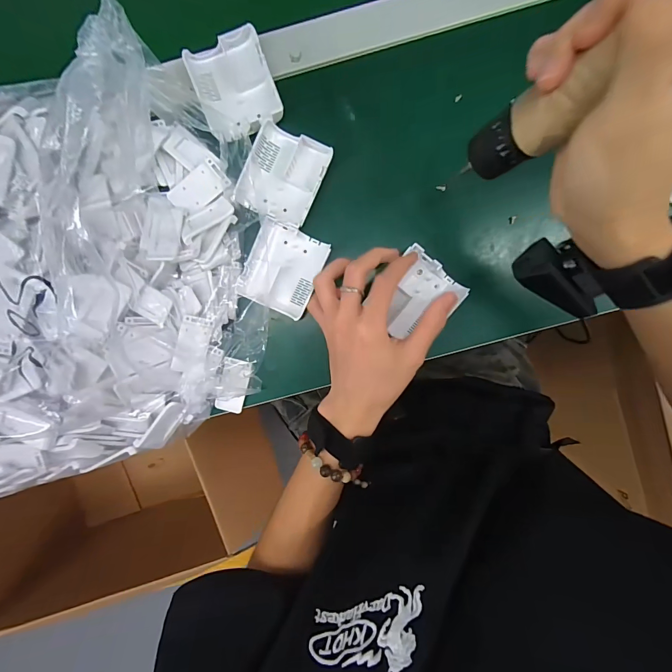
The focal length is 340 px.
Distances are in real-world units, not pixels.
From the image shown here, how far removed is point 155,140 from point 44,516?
1.147 metres

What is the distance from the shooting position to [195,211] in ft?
1.065

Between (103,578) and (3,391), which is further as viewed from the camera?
(103,578)

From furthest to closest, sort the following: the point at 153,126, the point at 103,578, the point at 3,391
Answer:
the point at 103,578 → the point at 153,126 → the point at 3,391

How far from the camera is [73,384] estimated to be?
0.290 metres

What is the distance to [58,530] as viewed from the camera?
0.999 meters

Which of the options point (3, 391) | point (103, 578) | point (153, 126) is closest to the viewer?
point (3, 391)

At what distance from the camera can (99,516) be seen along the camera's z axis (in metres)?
1.093

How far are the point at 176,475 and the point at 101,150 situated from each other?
1151 millimetres

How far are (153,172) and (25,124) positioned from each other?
0.096 meters

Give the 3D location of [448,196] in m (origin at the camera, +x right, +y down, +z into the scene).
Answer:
(0.116, -0.144, 0.356)

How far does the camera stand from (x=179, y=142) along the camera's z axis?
0.318m

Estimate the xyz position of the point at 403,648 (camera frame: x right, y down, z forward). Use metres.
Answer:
(0.035, 0.161, 0.177)

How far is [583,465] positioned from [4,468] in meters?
1.070

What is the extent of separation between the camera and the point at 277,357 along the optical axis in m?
0.356

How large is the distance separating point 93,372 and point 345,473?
0.235 metres

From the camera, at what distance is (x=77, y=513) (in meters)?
1.049

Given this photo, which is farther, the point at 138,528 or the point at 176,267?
the point at 138,528

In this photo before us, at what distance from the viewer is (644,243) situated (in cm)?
18.7

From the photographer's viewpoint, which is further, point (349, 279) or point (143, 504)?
point (143, 504)

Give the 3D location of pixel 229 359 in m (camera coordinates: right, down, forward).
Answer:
(-0.106, 0.023, 0.340)

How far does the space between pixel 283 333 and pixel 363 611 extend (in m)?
0.234

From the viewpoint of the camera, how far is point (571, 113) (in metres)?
0.173
